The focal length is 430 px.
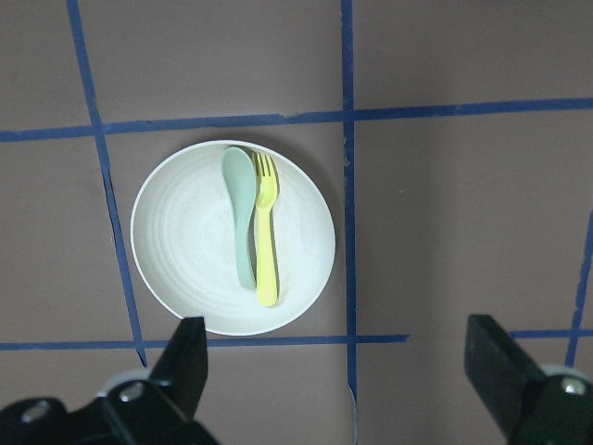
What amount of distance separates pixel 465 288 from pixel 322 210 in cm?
17.3

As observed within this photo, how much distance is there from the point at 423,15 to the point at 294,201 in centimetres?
20.2

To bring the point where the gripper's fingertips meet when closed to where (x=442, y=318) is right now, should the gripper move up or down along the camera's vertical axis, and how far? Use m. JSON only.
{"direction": "down", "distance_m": 0.065}

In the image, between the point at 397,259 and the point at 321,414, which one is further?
the point at 321,414

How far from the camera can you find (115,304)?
473 millimetres

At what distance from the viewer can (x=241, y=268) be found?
17.17 inches

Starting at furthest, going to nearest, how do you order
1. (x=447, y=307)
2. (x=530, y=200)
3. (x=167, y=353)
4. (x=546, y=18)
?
(x=447, y=307), (x=530, y=200), (x=546, y=18), (x=167, y=353)

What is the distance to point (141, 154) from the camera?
1.380ft

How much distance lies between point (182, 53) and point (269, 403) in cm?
38.8

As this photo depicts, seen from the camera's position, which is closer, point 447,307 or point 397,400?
point 447,307

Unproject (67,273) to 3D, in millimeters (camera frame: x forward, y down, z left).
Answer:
(462, 56, 253)

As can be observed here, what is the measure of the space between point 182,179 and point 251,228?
0.273 ft

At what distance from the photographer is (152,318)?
0.478 meters

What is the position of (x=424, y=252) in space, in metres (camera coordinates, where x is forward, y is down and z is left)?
(0.440, 0.032, -0.123)

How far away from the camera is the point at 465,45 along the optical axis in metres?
0.379

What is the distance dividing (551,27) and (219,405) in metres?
0.514

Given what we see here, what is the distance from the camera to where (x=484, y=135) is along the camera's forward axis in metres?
0.402

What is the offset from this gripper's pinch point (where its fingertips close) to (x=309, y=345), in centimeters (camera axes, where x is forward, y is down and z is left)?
(32.1, 9.9, 0.5)

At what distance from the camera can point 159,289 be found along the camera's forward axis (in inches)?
17.35

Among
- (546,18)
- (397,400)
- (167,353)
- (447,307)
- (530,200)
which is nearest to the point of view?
(167,353)

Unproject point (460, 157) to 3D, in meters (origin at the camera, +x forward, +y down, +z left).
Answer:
(0.409, -0.060, -0.147)

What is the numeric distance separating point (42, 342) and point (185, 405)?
0.464m

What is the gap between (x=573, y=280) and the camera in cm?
44.2

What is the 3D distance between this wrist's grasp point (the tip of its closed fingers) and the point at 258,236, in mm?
274

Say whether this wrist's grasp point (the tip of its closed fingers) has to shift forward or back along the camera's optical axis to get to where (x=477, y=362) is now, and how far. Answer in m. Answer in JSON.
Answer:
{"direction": "back", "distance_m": 0.024}

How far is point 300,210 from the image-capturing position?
0.429m
